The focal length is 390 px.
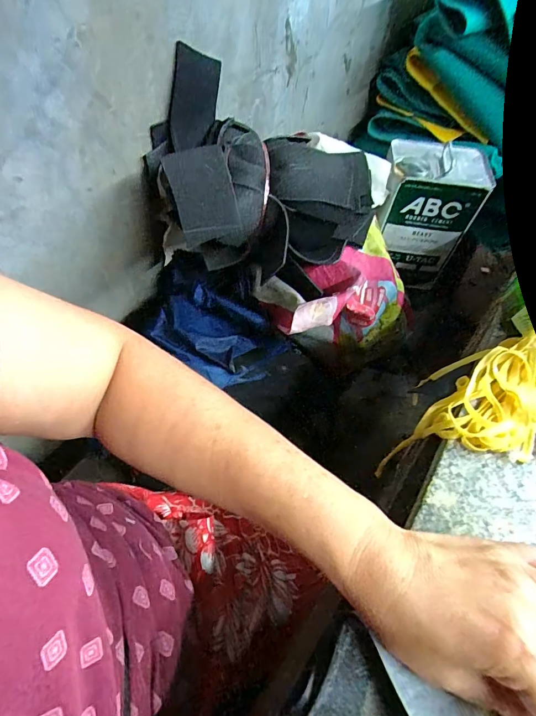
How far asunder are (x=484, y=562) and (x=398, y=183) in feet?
1.79

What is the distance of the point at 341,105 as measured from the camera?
794 mm

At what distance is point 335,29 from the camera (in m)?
0.64

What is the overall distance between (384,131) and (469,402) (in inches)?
29.98

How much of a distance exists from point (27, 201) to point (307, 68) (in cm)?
49.5

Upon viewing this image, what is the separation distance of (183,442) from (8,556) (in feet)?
0.34

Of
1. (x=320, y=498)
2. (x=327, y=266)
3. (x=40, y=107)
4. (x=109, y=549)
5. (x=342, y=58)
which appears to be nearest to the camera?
(x=320, y=498)

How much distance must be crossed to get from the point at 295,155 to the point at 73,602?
500 millimetres

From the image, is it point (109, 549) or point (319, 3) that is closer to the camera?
point (109, 549)

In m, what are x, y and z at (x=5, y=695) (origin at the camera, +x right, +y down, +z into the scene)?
(-0.108, 0.139, 0.160)

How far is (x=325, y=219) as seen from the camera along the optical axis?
495 mm

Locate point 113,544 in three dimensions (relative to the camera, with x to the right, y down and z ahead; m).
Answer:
(-0.130, 0.156, 0.326)

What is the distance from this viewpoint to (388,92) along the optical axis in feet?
2.64

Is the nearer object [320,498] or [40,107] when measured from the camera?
[320,498]

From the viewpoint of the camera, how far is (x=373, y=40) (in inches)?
29.10

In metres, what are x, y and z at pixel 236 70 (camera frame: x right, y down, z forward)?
(-0.042, -0.390, 0.529)

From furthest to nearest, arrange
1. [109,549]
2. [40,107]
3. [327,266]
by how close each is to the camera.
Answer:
[327,266], [40,107], [109,549]

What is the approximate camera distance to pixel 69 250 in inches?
19.60

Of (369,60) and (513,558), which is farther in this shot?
(369,60)

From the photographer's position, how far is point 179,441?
245 millimetres

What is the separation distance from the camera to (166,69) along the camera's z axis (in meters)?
0.45

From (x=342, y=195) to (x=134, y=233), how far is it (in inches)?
11.55

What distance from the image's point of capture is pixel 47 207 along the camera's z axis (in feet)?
1.44
